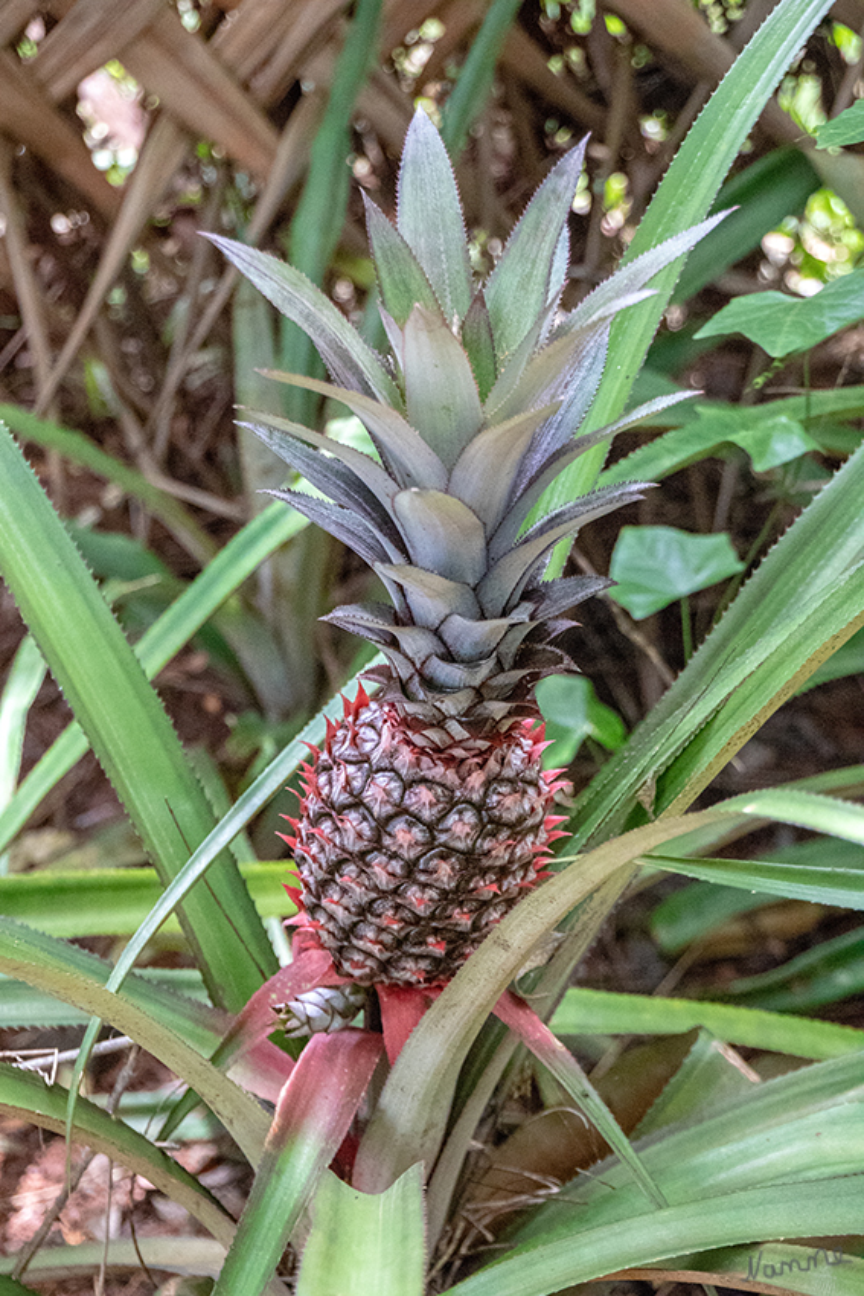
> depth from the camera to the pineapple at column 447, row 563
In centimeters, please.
43.1
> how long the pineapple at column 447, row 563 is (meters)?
0.321
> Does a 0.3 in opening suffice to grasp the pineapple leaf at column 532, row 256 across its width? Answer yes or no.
No.
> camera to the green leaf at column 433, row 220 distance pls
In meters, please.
0.439
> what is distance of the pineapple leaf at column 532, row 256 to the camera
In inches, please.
17.1
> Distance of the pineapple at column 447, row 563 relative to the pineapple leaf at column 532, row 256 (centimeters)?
11.7
